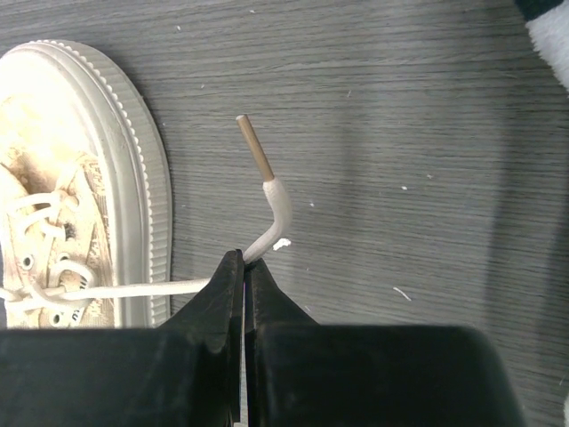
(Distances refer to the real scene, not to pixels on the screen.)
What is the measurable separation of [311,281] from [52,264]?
13.7 cm

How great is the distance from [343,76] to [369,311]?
0.378ft

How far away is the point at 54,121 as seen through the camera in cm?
18.9

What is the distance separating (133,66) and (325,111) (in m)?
0.119

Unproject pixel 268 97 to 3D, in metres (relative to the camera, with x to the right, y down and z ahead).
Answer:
(-0.008, -0.059, 0.197)

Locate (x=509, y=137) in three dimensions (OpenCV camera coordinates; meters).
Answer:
(0.093, -0.031, 0.166)

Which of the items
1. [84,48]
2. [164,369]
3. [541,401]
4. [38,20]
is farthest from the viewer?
[38,20]

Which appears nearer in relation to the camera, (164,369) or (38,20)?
(164,369)

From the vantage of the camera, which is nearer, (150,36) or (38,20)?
(150,36)

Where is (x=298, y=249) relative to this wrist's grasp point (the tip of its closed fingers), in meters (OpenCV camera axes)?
(0.022, -0.001, 0.055)

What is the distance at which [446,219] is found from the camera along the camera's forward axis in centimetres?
17.8

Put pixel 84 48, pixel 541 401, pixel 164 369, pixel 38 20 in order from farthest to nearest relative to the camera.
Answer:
pixel 38 20
pixel 84 48
pixel 541 401
pixel 164 369

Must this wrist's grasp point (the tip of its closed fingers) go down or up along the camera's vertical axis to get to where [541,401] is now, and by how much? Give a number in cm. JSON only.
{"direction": "down", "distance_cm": 6.3}

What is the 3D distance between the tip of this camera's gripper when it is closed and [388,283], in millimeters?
79

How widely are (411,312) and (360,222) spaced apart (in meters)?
0.049

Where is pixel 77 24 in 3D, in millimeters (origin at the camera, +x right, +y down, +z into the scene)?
(-129, -118, 230)

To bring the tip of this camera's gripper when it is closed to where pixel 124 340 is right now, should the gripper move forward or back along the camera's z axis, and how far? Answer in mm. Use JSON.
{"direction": "back", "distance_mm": 115}

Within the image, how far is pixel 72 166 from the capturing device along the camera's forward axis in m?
0.186

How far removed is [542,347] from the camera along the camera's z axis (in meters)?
0.173

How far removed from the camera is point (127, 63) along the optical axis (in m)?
0.222

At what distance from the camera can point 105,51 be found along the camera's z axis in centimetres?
22.6

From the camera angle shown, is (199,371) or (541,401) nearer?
(199,371)

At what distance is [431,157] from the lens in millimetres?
177

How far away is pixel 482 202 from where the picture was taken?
17.3 centimetres

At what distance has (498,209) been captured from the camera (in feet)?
0.561

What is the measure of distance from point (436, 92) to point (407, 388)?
0.165m

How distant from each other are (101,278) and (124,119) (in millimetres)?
84
